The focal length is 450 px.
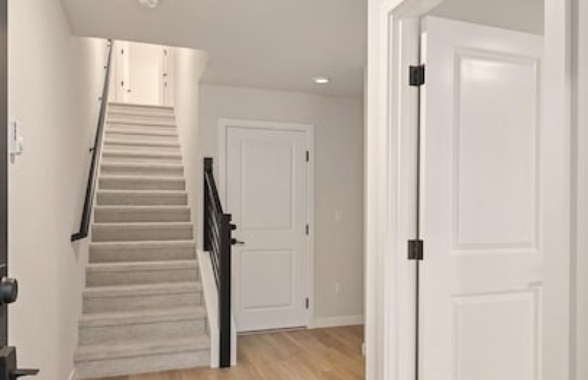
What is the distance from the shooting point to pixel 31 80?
1.91 m

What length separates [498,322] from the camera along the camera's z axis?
206cm

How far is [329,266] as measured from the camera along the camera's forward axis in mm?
4898

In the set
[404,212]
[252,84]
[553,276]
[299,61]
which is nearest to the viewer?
[553,276]

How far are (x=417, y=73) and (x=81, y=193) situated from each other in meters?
2.89

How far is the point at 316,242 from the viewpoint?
4.85 meters

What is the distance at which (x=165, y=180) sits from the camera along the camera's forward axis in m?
5.37

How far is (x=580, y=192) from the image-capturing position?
1038 mm

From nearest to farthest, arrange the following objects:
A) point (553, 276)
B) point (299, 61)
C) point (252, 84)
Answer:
point (553, 276) < point (299, 61) < point (252, 84)

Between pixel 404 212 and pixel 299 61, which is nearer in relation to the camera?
pixel 404 212

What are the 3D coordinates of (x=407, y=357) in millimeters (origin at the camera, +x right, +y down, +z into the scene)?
(485, 711, 1937)

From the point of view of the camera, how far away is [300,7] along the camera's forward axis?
8.65 ft

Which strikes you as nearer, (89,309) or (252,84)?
(89,309)

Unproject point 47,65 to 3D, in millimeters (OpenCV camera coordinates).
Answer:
(-1216, -611, 2252)

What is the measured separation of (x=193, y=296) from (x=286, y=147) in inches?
69.1

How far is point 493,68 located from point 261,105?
9.51 feet

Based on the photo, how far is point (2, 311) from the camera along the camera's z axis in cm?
80

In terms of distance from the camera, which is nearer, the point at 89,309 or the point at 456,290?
the point at 456,290

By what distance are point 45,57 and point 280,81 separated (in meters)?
2.41

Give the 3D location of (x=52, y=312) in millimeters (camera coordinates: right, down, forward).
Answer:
(-1283, 651, 2451)

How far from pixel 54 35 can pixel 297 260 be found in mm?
3102

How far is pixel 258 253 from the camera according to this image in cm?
464

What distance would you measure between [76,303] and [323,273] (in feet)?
7.98
